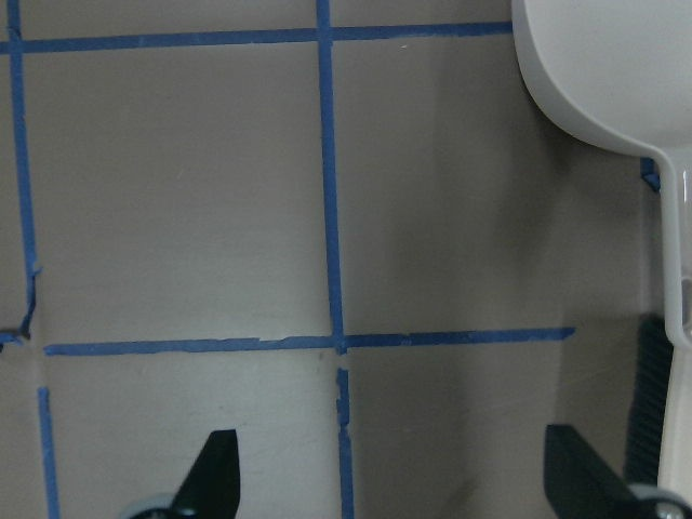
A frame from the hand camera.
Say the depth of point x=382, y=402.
39.7 cm.

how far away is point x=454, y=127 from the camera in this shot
38.5 cm.

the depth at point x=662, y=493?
34.4 cm.

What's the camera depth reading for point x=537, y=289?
39.0 cm.

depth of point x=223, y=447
13.3 cm.

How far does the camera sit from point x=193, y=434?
40.0 cm.

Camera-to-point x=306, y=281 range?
39.3 cm.

